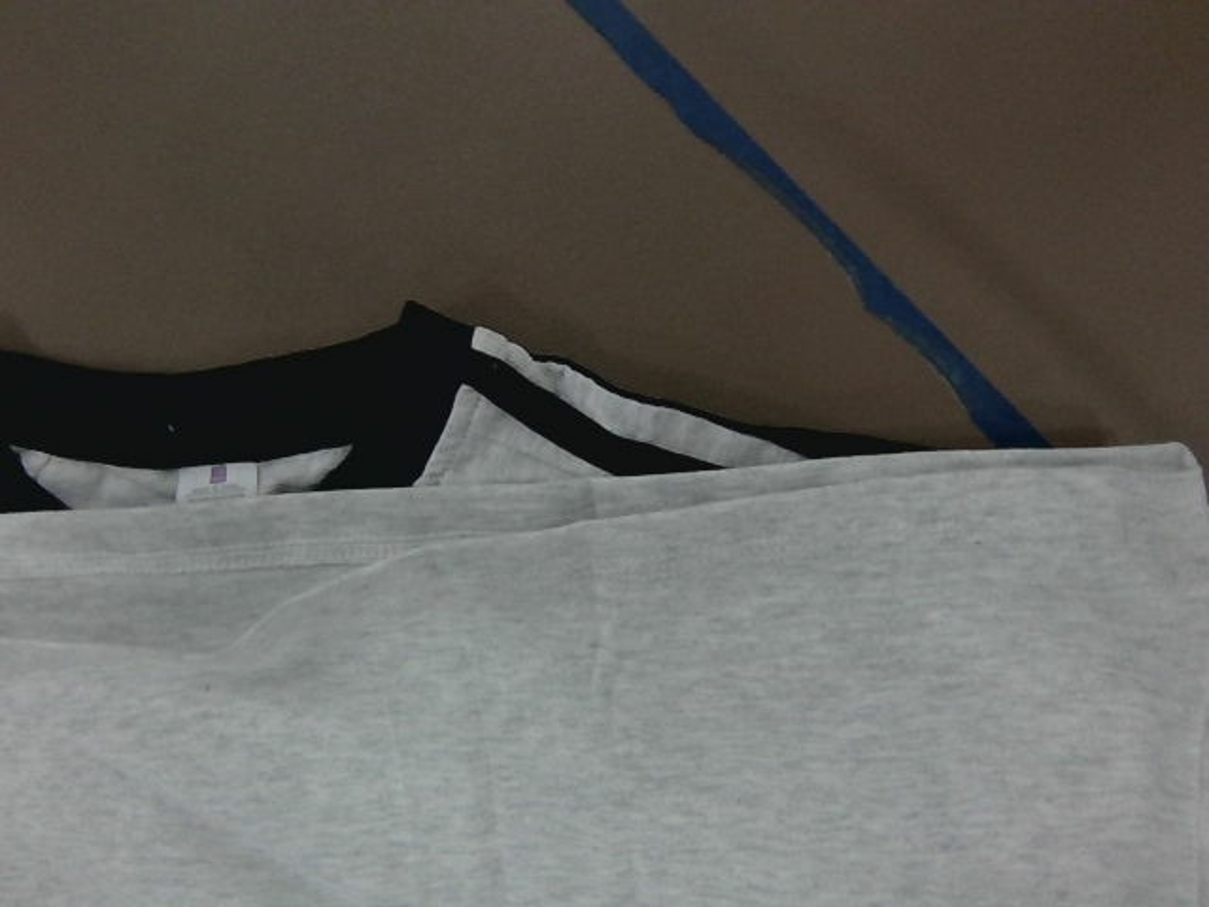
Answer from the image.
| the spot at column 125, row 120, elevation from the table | 0 cm |
